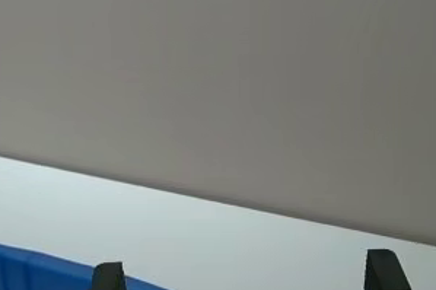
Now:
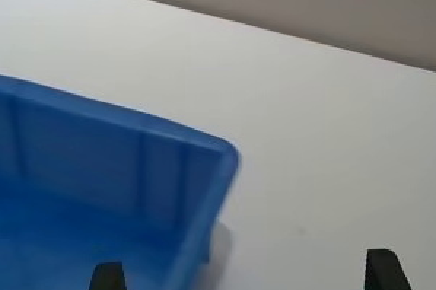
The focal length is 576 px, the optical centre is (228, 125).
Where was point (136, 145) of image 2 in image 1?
out of view
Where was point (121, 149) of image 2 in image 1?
out of view
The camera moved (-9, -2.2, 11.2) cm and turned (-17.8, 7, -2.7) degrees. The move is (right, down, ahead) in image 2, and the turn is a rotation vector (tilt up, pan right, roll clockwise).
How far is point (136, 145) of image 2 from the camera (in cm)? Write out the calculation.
In image 1: out of view, so can't triangulate
Depth by eye ≈ 30.1 cm
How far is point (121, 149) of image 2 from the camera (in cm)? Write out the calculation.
In image 1: out of view, so can't triangulate
Depth by eye ≈ 30.6 cm
